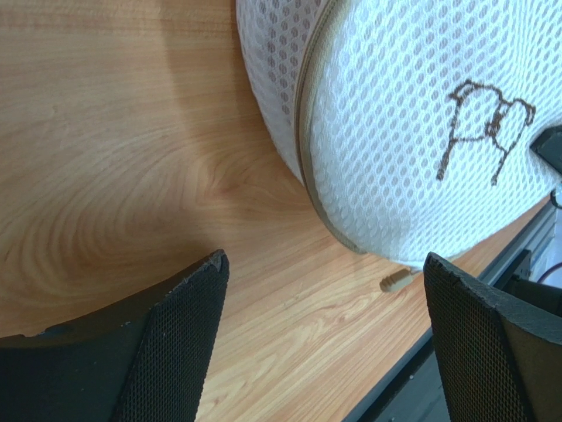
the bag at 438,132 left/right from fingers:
4.2cm to the right.
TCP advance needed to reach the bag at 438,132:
3.3cm.
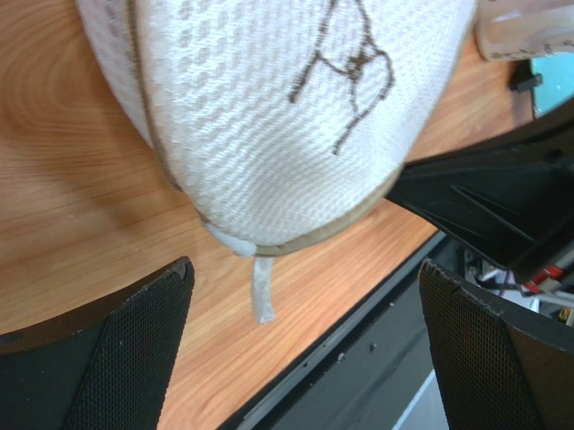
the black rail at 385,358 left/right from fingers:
6.7cm to the right.
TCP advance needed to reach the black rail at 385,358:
3.7cm.
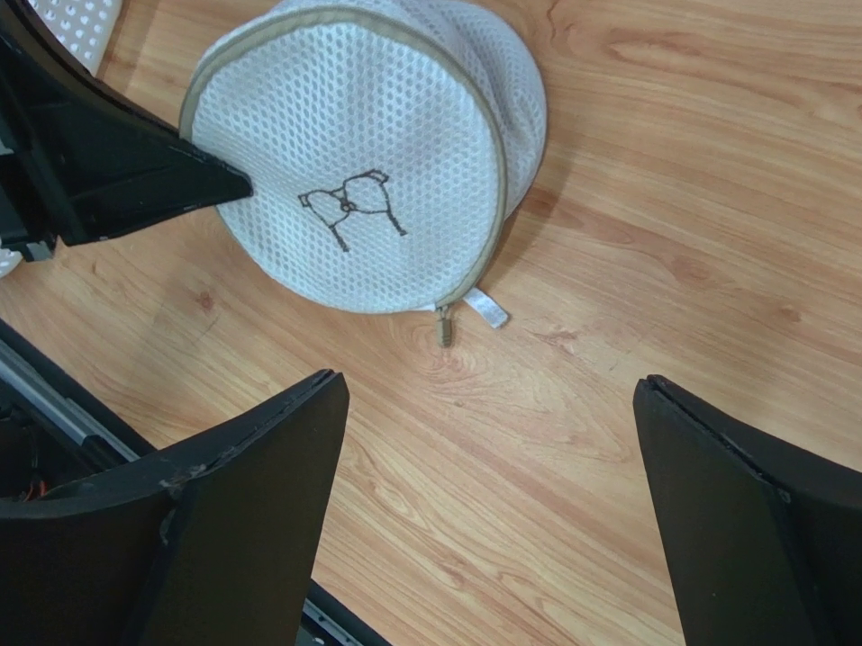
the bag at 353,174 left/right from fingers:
6.6cm to the left.
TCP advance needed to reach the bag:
15.2cm.
